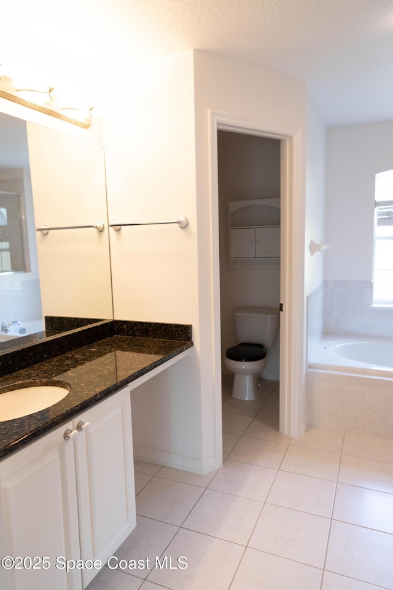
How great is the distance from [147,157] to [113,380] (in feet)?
4.25

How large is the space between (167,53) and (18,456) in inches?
79.4

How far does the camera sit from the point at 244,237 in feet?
11.9

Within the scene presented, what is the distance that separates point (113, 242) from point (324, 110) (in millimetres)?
2037

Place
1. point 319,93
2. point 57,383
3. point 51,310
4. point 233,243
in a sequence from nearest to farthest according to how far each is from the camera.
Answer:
point 57,383 → point 51,310 → point 319,93 → point 233,243

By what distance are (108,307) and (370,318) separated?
100 inches

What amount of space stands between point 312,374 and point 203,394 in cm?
103

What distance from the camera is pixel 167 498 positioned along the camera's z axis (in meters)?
2.20

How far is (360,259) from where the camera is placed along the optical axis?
373 cm

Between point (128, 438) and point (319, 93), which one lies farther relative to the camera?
point (319, 93)

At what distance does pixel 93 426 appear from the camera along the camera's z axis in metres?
1.49

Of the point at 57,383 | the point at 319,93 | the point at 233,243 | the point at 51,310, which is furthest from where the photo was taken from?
the point at 233,243

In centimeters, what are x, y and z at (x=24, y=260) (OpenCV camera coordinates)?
(-82, -17, 188)

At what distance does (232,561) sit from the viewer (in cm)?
175

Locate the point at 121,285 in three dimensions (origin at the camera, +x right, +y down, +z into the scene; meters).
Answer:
(-0.46, -0.06, 2.44)

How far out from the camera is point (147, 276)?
235 centimetres

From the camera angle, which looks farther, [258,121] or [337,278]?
[337,278]

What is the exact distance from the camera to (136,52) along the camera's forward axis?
2.06m

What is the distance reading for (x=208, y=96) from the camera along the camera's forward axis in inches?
83.9

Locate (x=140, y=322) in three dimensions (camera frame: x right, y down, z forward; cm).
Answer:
(-34, 17, 241)

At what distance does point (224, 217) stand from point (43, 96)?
2205 mm

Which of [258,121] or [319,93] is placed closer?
[258,121]

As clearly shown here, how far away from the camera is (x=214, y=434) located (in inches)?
95.2
